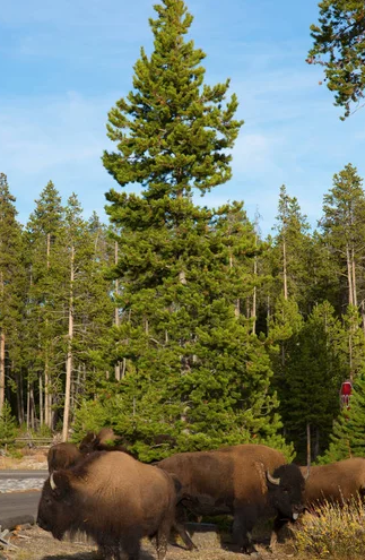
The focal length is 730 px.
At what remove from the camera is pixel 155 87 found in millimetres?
22123

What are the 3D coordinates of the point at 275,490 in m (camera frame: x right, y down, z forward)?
(1.89, 4.28, 14.74)

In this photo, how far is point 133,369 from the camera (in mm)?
22451

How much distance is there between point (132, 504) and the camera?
34.3 feet

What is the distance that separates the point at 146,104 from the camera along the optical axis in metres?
23.0

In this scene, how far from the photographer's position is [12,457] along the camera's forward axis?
44.8m

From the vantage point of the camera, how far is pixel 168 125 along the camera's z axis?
73.0ft

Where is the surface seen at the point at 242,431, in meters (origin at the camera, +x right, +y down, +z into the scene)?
(1.67, 4.21, 20.19)

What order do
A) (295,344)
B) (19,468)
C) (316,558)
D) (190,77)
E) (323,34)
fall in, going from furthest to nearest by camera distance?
1. (295,344)
2. (19,468)
3. (190,77)
4. (323,34)
5. (316,558)

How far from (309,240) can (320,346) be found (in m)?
23.3

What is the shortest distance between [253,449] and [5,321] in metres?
45.1

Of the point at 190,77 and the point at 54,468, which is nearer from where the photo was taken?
the point at 54,468

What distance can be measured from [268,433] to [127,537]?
37.0ft

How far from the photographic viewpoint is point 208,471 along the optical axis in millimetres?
14911

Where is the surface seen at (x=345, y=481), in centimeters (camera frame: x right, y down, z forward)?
(370, 458, 1646)

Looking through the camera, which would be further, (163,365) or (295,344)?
(295,344)

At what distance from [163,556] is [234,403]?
9.67 meters

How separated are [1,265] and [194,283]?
1522 inches

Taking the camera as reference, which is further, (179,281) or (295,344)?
(295,344)

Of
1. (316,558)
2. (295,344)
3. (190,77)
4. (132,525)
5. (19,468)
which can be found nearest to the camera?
(132,525)

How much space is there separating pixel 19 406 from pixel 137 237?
51295mm

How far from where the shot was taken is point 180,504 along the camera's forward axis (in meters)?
15.0

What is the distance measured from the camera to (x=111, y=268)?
22329mm
